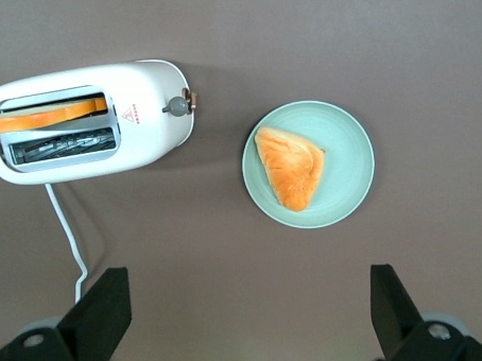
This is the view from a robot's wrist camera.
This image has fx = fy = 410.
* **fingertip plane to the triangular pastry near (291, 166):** 43.6cm
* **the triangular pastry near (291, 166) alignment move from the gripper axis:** 2.4cm to the right / 6.7cm down
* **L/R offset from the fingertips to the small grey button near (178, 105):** 11.4cm to the left
